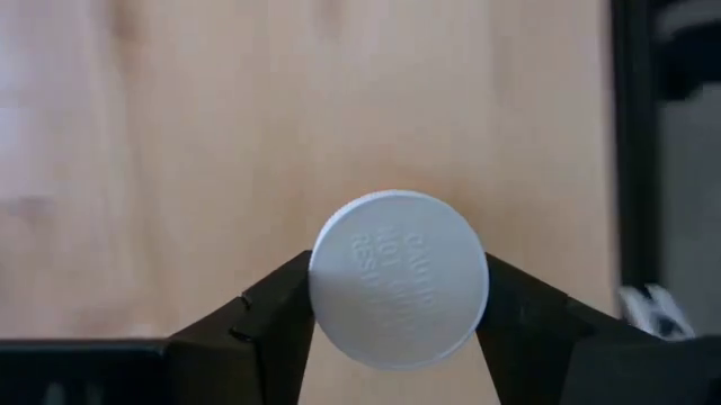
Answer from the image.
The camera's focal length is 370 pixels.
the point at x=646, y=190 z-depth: 17.5 centimetres
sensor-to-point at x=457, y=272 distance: 8.8 centimetres
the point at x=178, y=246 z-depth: 18.1 centimetres
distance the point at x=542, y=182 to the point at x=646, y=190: 5.1 centimetres
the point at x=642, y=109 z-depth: 17.1 centimetres
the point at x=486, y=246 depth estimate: 17.9 centimetres
